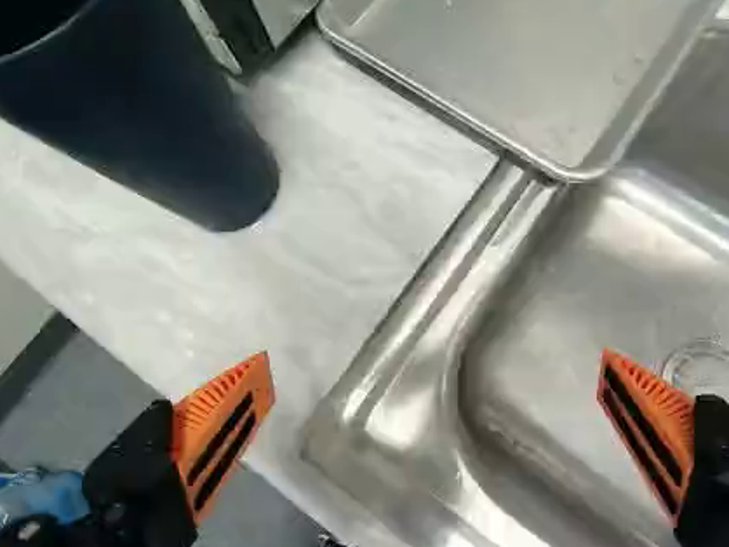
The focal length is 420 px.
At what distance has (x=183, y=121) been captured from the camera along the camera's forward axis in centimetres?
18.8

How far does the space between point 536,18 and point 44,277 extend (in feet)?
1.273

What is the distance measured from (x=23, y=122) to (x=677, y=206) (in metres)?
0.523

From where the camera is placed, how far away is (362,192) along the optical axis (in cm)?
28.2

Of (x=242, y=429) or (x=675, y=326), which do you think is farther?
(x=675, y=326)

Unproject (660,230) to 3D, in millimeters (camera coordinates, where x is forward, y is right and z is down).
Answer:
(413, 330, -47)

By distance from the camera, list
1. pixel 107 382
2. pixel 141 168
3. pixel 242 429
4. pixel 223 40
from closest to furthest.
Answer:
pixel 242 429 < pixel 141 168 < pixel 223 40 < pixel 107 382

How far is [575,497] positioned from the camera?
1.269ft

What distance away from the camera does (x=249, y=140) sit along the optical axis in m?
0.239

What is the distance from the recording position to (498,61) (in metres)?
0.281

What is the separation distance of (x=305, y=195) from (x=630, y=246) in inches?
14.23

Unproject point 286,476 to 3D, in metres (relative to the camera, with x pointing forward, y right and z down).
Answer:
(0.251, -0.044, 0.118)

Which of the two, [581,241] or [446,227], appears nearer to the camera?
[446,227]

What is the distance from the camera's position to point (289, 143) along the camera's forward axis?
29.7 centimetres

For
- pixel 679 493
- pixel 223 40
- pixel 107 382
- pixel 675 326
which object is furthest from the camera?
pixel 107 382

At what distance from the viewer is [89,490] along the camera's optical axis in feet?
0.376

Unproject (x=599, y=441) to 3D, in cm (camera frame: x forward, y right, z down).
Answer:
(40.1, 24.6, 17.8)

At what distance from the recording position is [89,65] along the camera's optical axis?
0.146 m

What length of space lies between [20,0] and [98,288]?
17.1 cm

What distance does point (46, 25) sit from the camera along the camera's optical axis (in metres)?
0.195

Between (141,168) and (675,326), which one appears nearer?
(141,168)

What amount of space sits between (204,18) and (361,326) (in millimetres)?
194

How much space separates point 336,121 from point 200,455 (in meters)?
0.229
